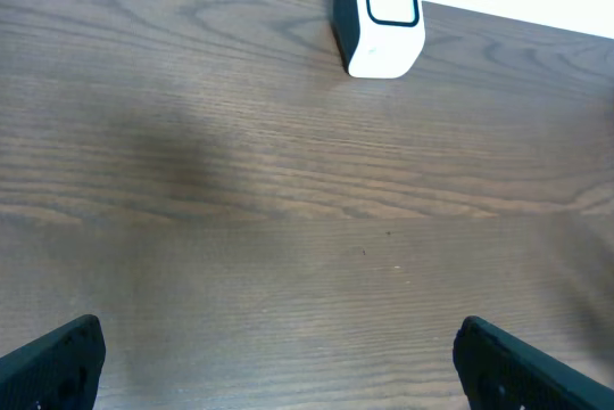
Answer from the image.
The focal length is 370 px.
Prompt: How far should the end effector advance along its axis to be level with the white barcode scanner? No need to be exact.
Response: 381mm

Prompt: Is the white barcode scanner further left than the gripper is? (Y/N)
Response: N

